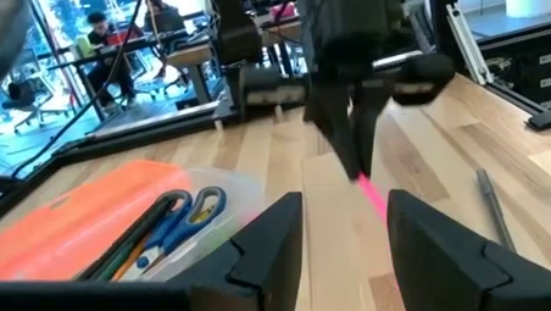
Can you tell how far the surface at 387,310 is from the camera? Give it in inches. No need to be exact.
around 10 inches

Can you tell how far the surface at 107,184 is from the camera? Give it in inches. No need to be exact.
around 21 inches

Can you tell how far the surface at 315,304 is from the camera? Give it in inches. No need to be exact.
around 11 inches

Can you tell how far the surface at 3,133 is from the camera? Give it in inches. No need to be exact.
around 182 inches

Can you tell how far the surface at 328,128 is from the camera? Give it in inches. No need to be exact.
around 14 inches

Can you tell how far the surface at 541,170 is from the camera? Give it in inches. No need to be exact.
around 13 inches

